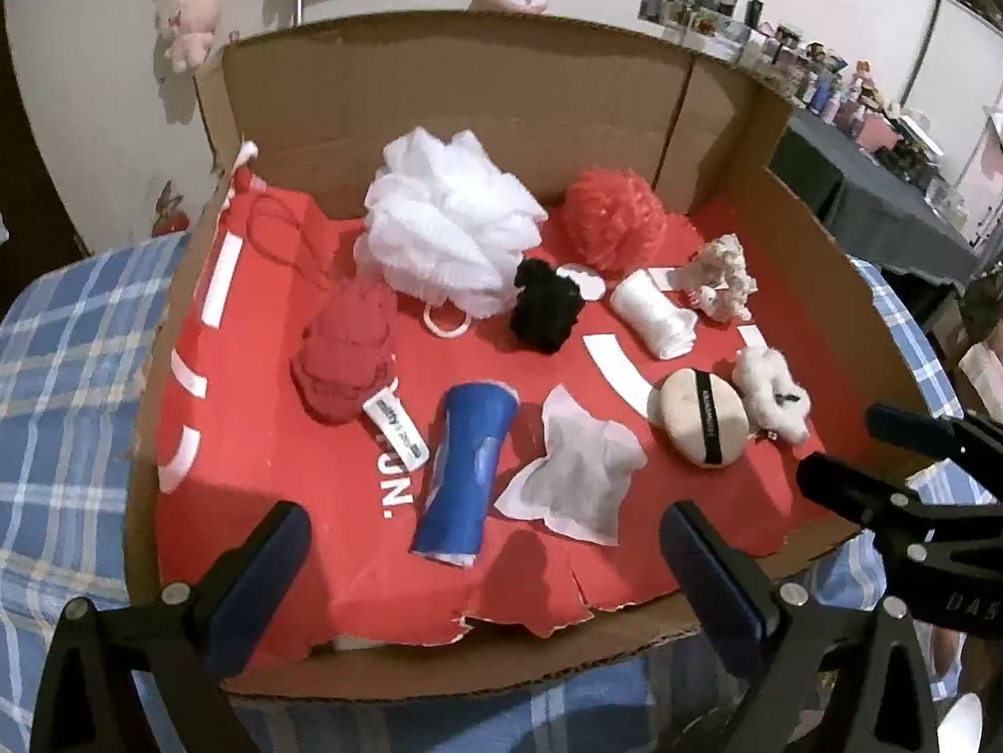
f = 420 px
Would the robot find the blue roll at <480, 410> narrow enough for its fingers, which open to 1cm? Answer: No.
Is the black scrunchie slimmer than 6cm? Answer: Yes.
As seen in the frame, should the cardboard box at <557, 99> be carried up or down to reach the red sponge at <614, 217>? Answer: Down.
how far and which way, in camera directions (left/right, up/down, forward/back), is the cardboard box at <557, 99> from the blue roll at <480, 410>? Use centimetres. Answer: Right 4.6cm, up 18.3cm, forward 4.0cm.
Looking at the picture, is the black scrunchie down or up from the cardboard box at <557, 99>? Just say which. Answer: Down.
